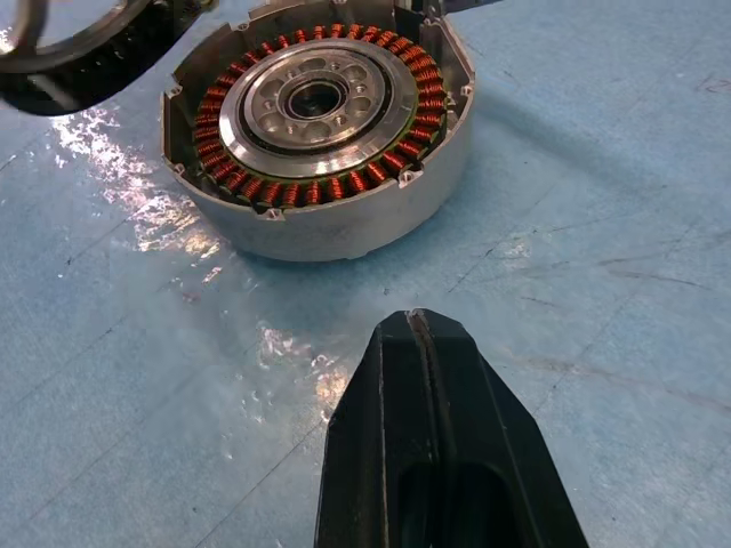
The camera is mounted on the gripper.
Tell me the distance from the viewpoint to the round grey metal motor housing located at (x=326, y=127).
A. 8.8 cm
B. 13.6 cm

B.

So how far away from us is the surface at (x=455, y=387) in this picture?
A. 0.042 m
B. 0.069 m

B.

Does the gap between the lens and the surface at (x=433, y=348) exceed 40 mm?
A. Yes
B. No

A.

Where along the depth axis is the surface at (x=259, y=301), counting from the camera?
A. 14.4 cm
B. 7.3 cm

A.

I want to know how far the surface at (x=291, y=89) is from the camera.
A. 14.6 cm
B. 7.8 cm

A.

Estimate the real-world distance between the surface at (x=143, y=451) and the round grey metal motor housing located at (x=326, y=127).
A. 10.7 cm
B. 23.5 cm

A.

